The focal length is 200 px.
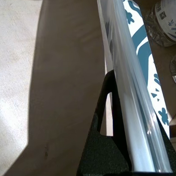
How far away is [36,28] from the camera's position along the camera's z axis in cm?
19.1

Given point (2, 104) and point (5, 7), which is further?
point (5, 7)

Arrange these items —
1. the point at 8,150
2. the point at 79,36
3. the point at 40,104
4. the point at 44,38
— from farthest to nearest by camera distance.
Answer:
the point at 79,36
the point at 44,38
the point at 40,104
the point at 8,150

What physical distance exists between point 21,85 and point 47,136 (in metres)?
0.046

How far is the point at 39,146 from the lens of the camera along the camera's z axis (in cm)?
16.0

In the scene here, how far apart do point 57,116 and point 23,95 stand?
1.28 inches

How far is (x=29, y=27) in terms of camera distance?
0.187 m

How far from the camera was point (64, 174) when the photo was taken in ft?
0.537

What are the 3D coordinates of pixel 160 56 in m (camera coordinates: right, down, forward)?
(0.111, -0.049, 0.297)

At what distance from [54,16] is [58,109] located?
98 mm

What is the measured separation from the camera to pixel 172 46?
1.063 ft

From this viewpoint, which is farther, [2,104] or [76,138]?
[76,138]

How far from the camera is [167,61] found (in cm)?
30.4

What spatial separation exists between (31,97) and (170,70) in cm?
22.1

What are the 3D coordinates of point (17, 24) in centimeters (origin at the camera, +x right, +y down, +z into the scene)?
(-6.3, -5.7, 18.2)

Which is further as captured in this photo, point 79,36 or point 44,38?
point 79,36

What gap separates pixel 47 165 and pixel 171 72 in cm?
22.8

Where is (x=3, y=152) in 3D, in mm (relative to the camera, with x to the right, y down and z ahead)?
(-61, 46, 149)

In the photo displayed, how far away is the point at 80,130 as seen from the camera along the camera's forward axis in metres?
0.183

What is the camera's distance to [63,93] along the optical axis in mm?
185

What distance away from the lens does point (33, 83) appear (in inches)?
6.83

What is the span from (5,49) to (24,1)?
0.186 ft

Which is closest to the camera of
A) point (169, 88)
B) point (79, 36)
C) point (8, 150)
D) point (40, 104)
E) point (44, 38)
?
point (8, 150)
